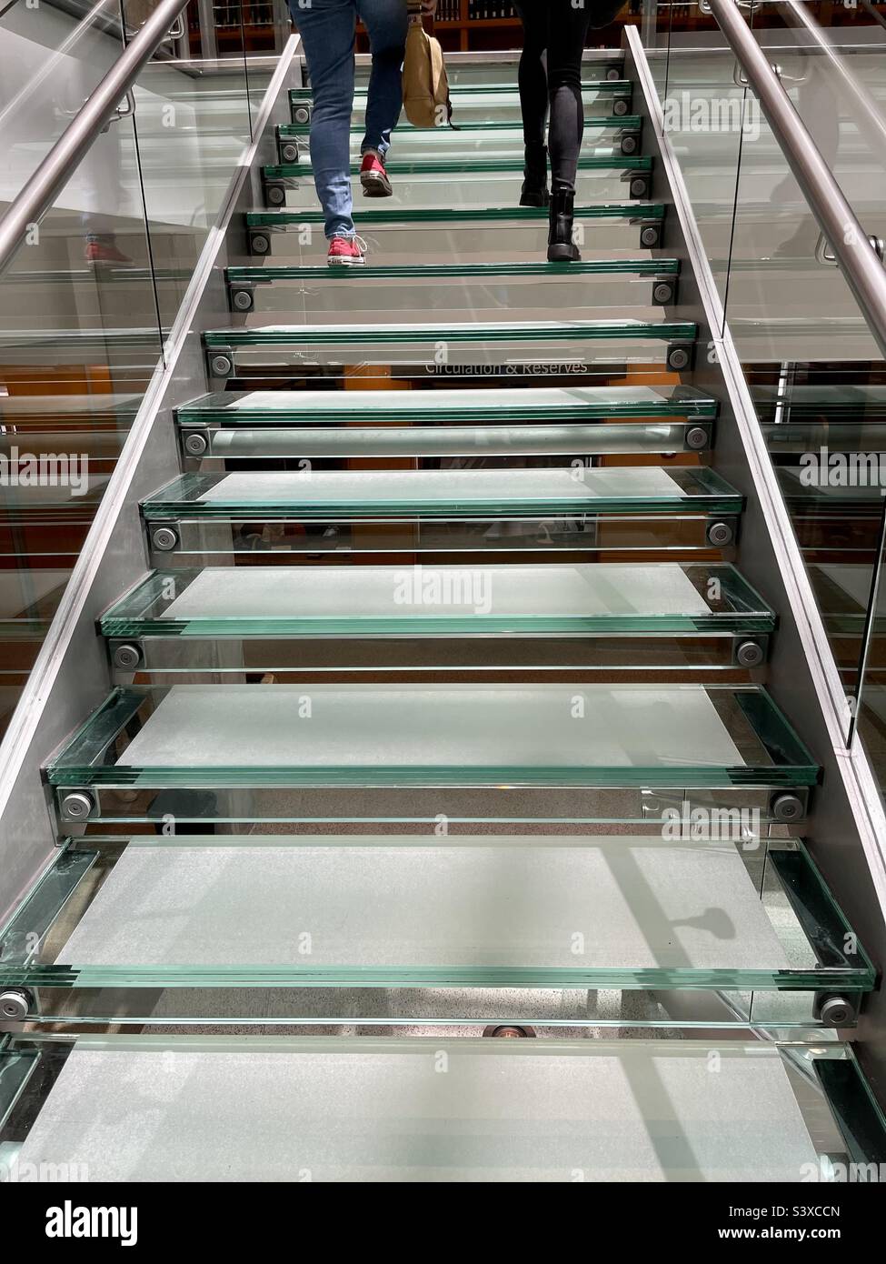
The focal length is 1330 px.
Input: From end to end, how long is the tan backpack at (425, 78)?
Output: 0.36 m
